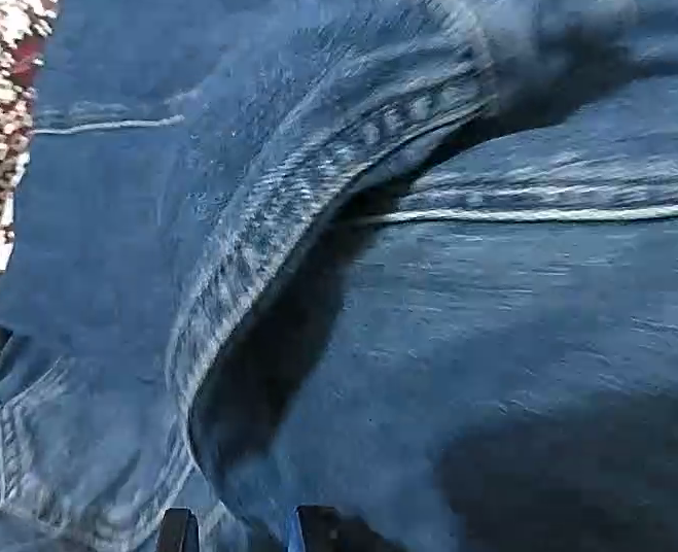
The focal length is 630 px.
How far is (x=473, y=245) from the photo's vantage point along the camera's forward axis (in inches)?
5.57

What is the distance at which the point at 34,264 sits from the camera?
25.3cm

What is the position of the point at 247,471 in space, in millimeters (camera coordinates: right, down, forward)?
(-21, 46, 144)

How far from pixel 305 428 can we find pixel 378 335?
2.8cm

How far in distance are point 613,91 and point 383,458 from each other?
0.104 m

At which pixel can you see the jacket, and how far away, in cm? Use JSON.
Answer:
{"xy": [597, 243], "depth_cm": 13.1}

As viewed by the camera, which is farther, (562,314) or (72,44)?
(72,44)

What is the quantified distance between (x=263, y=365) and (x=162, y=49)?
151 millimetres

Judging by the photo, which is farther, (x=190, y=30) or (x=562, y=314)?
(x=190, y=30)

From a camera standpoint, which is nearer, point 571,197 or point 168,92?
point 571,197

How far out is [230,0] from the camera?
219 millimetres

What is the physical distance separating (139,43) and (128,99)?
0.028 meters

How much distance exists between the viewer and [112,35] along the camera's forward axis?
0.862 feet

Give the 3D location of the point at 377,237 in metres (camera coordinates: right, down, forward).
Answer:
(0.009, -0.009, 0.150)

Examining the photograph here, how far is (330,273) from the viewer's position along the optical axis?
153mm

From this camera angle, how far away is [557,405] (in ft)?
0.402

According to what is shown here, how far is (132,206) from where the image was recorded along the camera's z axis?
0.222m

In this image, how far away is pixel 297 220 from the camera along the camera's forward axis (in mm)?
137
